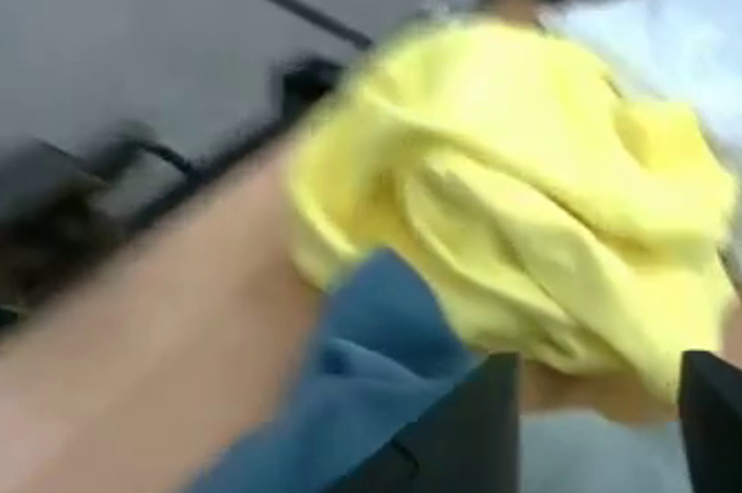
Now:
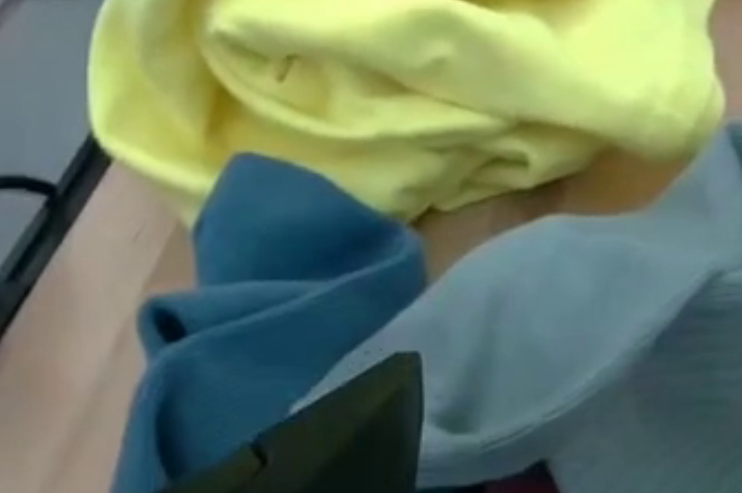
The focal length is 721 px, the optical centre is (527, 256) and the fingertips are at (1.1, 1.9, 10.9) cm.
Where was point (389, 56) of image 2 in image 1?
[528, 243]
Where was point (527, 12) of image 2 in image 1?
[618, 254]
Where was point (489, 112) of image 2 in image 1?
[567, 311]
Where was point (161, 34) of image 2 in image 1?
[383, 145]
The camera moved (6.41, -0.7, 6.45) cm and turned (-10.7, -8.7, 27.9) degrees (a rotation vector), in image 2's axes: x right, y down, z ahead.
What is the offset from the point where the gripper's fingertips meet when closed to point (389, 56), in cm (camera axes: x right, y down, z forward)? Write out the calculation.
Same point in image 1: (528, 243)
Lens distortion: small
With the camera's turn undone = (528, 243) rotated by (10.7, 8.7, -27.9) degrees = (596, 85)
Shift in x = 596 - 389 = 207 px
Pixels from centre = 596 - 527 = 69 px
Depth = (focal length × move right - pixels from centre × move ahead) / shift = (721 × 6.41 - 69 × 6.45) / 207 = (4621.61 - 445.05) / 207 = 4176.56 / 207 = 20.2 cm
Right of the camera = (x - centre x) × depth / focal length = (389 - 527) × 20.2 / 721 = -3.9 cm
Down from the camera = (y - centre y) × depth / focal length = (56 - 256) × 20.2 / 721 = -5.6 cm
From the fingertips = (right, down, depth) - fingertips = (-3.9, -5.6, 20.2) - (1.1, 1.9, 10.9) = (-5.0, -7.5, 9.3) cm
Would the fingertips close on that exact spot? no
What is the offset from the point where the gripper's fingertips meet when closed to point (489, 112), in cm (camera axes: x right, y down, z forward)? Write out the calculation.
Same point in image 1: (567, 311)
Lens distortion: small
With the camera's turn undone = (567, 311) rotated by (10.7, 8.7, -27.9) degrees = (664, 128)
Shift in x = 664 - 489 = 175 px
Pixels from centre = 664 - 527 = 137 px
Depth = (focal length × move right - pixels from centre × move ahead) / shift = (721 × 6.41 - 137 × 6.45) / 175 = (4621.61 - 883.65) / 175 = 3737.96 / 175 = 21.4 cm
Right of the camera = (x - centre x) × depth / focal length = (489 - 527) × 21.4 / 721 = -1.1 cm
Down from the camera = (y - centre y) × depth / focal length = (112 - 256) × 21.4 / 721 = -4.3 cm
From the fingertips = (right, down, depth) - fingertips = (-1.1, -4.3, 21.4) - (1.1, 1.9, 10.9) = (-2.2, -6.2, 10.5) cm
Would the fingertips close on that exact spot? no
